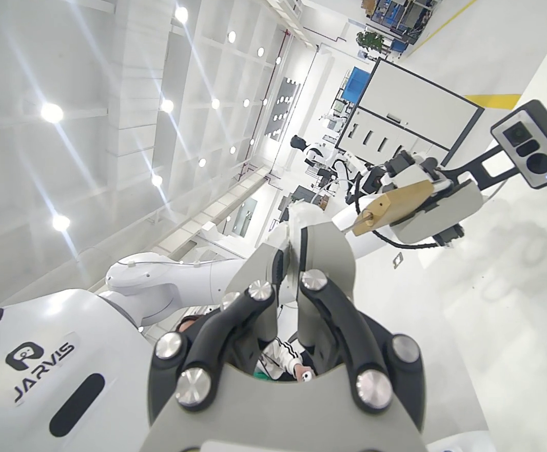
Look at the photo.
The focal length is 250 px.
The camera is separated from the lock at (402,204) by 144mm.
Relative to the surface at (541,361), the surface at (545,267) is further back by 35mm.
Judging by eye, the surface at (516,329) is 249mm from the camera.
The camera's distance to the surface at (270,61) comes out to 5833mm.
Measured from the camera, the closer of the surface at (209,96) and the surface at (117,89) is the surface at (117,89).
The surface at (450,100) appears at a camera distance of 1496mm.
Measured in 3D, the distance from the lock at (402,204) to the surface at (516,329) is 252mm.
